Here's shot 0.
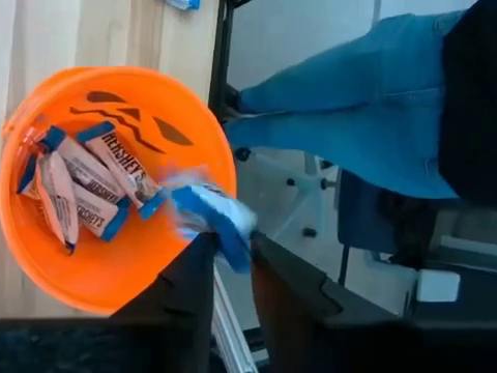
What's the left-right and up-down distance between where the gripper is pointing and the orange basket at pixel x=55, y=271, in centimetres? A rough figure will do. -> Left: 9 cm, down: 5 cm
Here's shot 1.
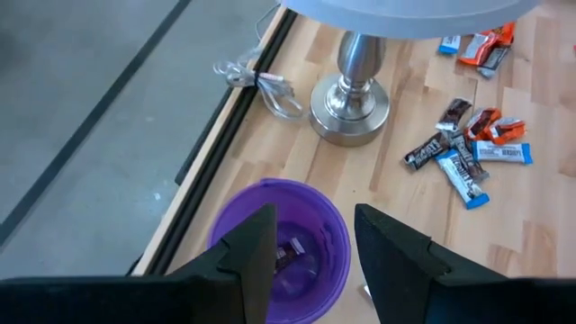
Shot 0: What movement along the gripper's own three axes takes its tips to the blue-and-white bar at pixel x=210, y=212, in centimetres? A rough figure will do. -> Left: 1 cm, up: 1 cm, forward: 1 cm
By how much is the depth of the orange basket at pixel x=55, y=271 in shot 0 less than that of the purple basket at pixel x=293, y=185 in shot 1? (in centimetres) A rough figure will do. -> 13 cm
